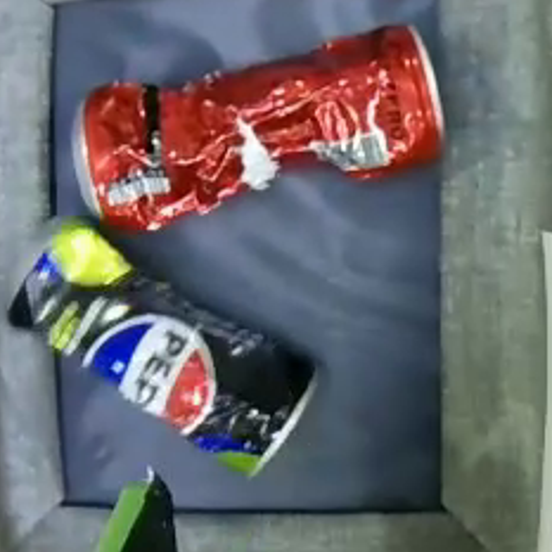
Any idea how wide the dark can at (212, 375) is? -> 0.040 meters
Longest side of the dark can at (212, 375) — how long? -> 0.109 meters
